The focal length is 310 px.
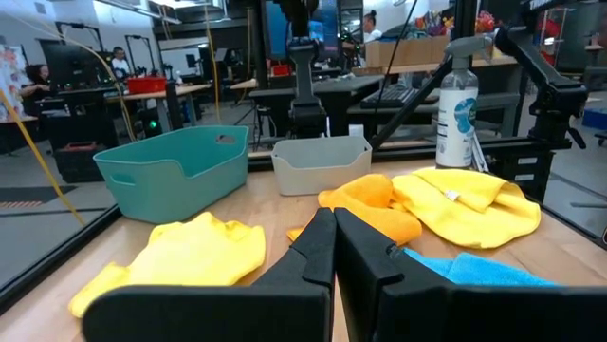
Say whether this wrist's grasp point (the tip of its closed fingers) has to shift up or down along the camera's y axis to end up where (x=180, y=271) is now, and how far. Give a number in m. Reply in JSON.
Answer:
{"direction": "down", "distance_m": 0.088}

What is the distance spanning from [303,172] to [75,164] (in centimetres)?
373.3

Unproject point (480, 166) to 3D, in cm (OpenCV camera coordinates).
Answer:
(37.5, -1.6, 65.8)

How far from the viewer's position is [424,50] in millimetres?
2146

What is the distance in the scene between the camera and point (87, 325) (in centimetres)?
3.6

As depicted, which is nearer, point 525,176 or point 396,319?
point 396,319

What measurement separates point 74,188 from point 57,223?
88.5 centimetres

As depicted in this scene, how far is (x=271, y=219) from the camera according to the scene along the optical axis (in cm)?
51.8

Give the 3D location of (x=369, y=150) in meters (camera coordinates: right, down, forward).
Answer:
(0.119, -0.044, 0.578)

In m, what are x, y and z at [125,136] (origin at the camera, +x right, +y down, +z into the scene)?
(-2.479, -0.517, 4.194)

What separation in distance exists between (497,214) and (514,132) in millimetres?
2899

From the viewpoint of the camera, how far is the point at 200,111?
5071 millimetres

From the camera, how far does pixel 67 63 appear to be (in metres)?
3.461

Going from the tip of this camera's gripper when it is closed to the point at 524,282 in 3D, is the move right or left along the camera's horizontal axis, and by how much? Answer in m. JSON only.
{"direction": "right", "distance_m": 0.210}

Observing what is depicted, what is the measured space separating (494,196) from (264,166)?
1.615 ft

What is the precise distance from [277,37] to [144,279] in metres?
1.137

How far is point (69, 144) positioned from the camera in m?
3.563

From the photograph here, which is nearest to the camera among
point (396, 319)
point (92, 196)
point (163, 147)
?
point (396, 319)

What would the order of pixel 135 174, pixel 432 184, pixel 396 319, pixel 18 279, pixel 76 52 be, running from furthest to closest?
pixel 76 52 > pixel 432 184 > pixel 135 174 > pixel 18 279 > pixel 396 319

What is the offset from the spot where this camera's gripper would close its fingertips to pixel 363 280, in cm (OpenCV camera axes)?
(0.3, 0.5, -3.9)

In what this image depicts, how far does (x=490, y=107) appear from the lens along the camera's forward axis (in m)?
2.665

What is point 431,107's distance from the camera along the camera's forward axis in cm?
102.4

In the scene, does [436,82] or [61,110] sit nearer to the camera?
[436,82]

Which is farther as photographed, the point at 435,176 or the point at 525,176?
the point at 525,176

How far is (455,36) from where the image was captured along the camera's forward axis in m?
0.663

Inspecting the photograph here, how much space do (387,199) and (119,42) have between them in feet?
18.407

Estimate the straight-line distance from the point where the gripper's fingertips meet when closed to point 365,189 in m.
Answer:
0.373
